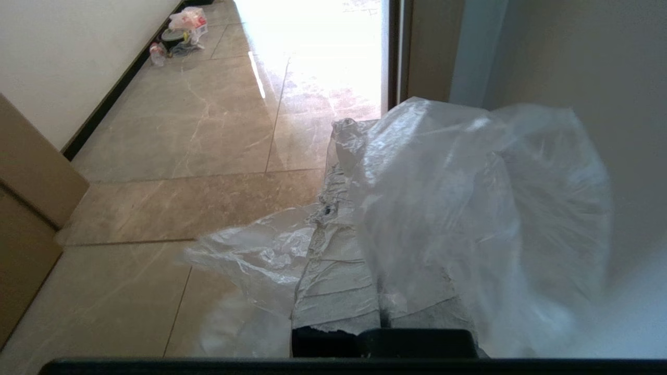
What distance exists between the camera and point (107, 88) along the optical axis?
147.5 cm

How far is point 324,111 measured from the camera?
1.294m

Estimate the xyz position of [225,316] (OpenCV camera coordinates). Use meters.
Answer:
(-0.256, 0.301, 0.792)

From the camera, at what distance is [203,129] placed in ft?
4.249

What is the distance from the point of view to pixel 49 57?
1.204 metres

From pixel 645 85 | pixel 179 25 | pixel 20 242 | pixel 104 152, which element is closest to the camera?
pixel 645 85

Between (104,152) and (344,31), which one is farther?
(344,31)

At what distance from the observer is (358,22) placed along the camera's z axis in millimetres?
1797

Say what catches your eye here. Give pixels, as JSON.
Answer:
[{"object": "bag", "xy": [469, 208]}]

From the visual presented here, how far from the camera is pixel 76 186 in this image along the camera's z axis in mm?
1088

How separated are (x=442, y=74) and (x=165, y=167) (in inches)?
38.82

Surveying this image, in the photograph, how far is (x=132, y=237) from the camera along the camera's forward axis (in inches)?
38.42

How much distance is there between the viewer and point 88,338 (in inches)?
31.05

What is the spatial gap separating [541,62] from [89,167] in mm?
1395

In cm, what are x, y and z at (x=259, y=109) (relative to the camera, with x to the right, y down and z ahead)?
(-29.7, -31.7, 134.3)

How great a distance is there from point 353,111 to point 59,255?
103.6cm

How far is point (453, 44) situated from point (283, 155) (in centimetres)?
73.4

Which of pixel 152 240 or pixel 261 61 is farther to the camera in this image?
pixel 261 61
